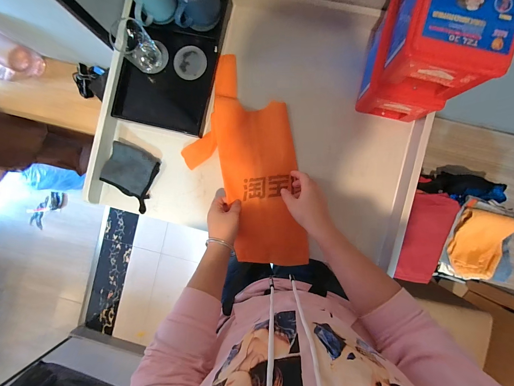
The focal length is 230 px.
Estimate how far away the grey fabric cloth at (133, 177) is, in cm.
56.2
